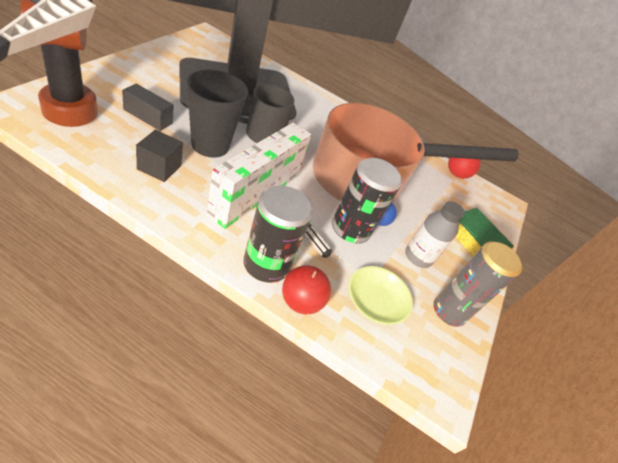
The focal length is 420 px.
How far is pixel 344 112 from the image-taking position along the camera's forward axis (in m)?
0.740

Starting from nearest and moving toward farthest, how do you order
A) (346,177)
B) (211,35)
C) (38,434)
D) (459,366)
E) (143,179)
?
(459,366)
(143,179)
(346,177)
(211,35)
(38,434)

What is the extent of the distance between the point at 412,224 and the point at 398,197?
0.064m

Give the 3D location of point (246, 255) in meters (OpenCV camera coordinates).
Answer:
(-0.080, 0.031, 0.545)

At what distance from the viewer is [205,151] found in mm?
677

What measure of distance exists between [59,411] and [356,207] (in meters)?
1.121

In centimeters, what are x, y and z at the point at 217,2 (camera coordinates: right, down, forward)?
(-15.2, -38.0, 70.1)

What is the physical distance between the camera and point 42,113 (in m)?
0.640

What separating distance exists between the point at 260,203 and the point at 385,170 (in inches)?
7.82

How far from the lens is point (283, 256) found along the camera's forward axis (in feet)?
1.691

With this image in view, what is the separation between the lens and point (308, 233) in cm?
61.8

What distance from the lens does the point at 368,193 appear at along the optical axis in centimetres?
56.9

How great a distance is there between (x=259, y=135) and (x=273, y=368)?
0.962m

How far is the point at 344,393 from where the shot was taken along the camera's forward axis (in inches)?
57.52

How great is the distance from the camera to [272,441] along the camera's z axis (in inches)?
51.04

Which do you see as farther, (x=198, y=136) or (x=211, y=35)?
(x=211, y=35)

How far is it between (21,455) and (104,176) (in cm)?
95.8

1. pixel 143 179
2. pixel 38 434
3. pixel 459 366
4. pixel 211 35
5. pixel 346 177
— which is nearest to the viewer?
pixel 459 366

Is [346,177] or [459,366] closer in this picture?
[459,366]

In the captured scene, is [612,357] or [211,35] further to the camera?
[211,35]

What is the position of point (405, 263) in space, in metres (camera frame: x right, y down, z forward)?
(0.150, 0.050, 0.652)

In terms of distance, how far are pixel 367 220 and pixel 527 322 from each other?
52.0cm

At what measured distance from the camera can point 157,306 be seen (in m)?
1.482
